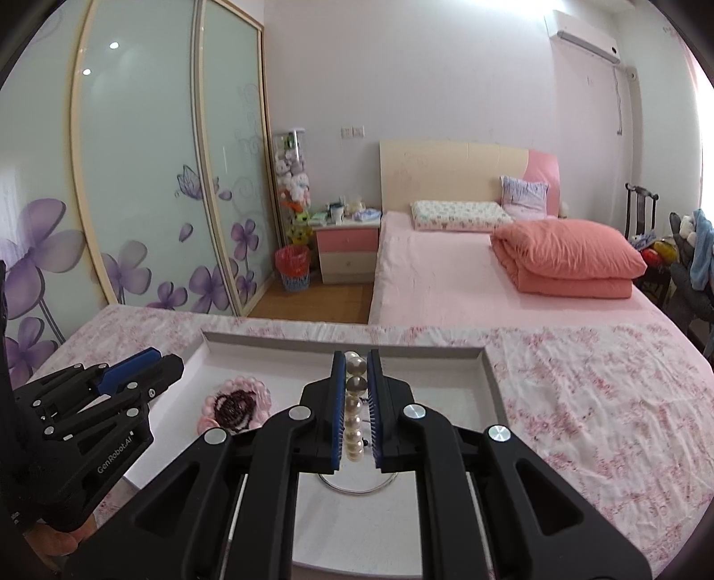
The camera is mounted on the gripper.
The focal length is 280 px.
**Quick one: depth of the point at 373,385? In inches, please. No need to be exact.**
about 4 inches

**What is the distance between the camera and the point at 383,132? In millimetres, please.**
about 1831 millimetres

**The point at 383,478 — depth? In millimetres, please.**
about 173 millimetres

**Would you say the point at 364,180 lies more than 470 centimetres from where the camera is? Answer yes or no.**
no

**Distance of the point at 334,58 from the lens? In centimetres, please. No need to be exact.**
about 156 centimetres

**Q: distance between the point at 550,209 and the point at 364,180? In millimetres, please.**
about 1525 millimetres

